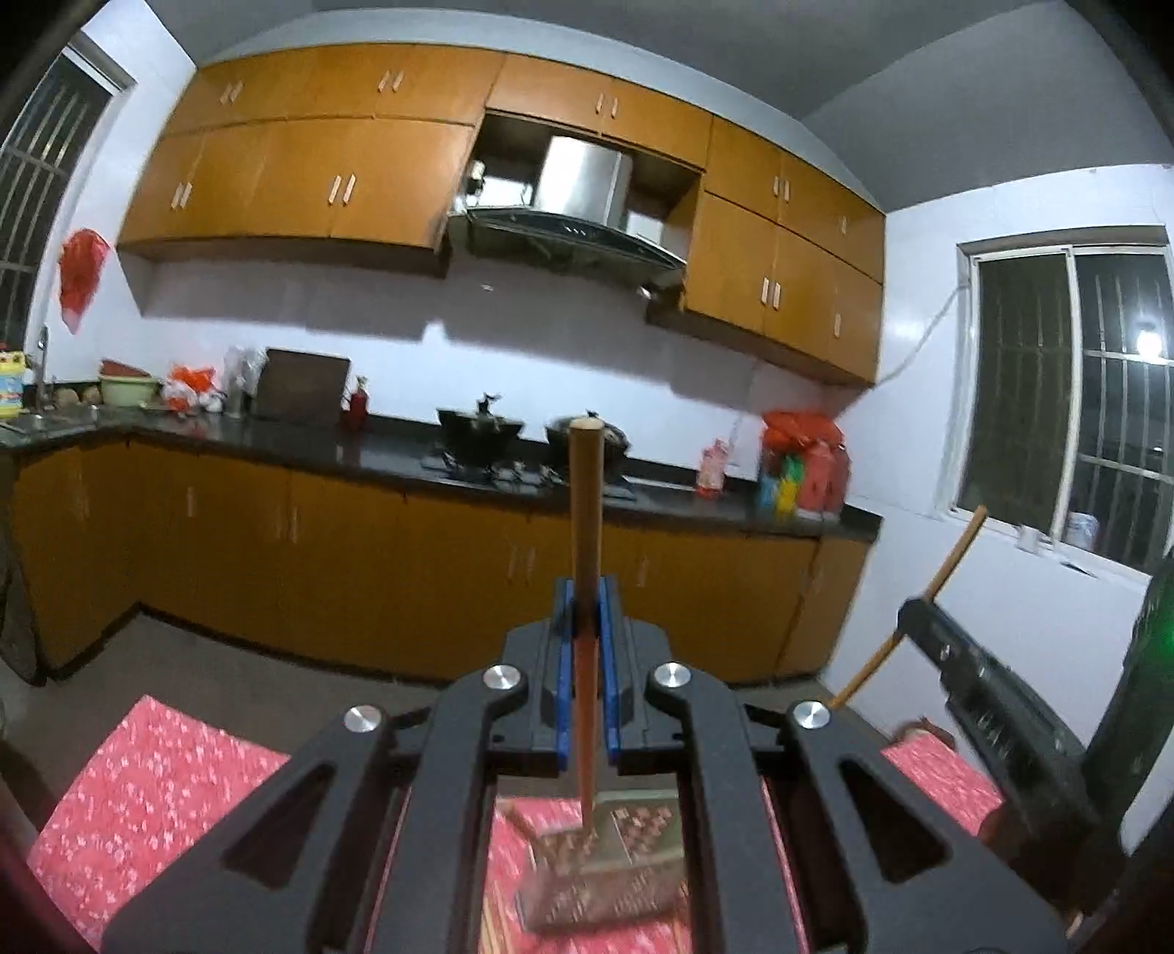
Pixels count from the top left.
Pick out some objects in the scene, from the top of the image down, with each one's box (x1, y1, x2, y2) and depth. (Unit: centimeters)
range hood: [449, 136, 685, 292]; 131.1 cm
black cutting board: [252, 349, 351, 426]; 154.7 cm
red sauce bottle: [343, 376, 368, 432]; 161.4 cm
red plastic bag: [762, 410, 844, 454]; 199.5 cm
pink bottle: [696, 440, 729, 499]; 198.7 cm
pink bottle: [796, 441, 836, 519]; 184.1 cm
pink bottle: [825, 444, 850, 520]; 189.3 cm
gas stove: [421, 448, 637, 501]; 148.3 cm
yellow bottle: [775, 455, 803, 516]; 196.5 cm

